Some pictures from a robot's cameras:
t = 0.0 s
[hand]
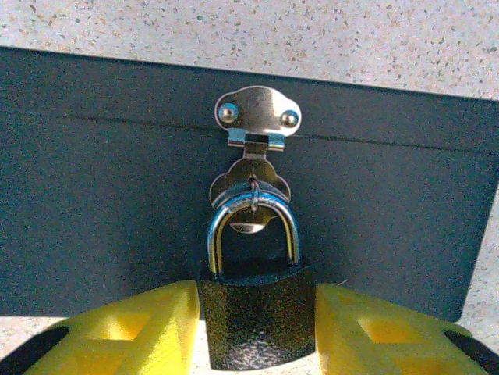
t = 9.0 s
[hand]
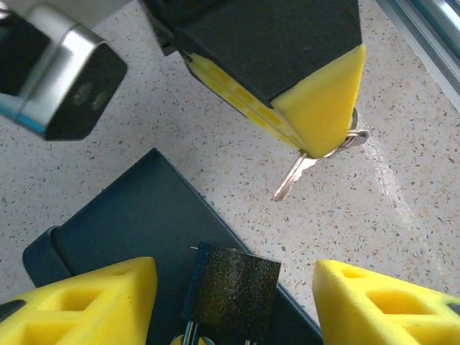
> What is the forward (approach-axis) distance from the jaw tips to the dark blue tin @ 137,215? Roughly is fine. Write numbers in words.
thirty-three millimetres
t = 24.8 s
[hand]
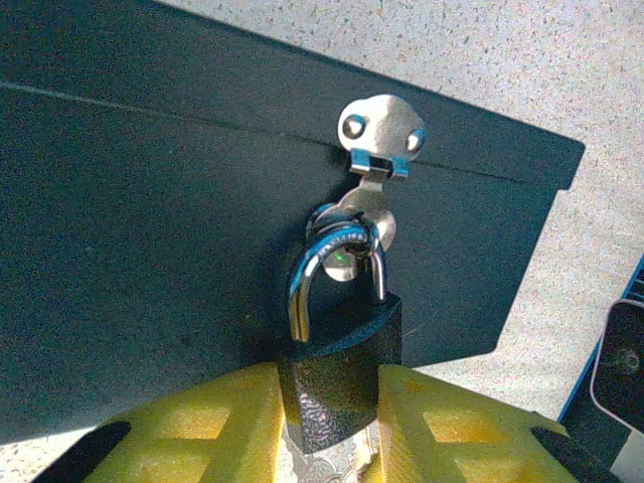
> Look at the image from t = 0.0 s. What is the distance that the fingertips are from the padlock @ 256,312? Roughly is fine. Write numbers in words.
nine millimetres
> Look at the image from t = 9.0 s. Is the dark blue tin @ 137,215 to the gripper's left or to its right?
left
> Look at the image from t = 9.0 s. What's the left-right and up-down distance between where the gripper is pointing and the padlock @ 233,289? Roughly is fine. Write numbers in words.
zero millimetres right, then four millimetres down
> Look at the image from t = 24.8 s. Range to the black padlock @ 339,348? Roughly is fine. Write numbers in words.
eighty millimetres
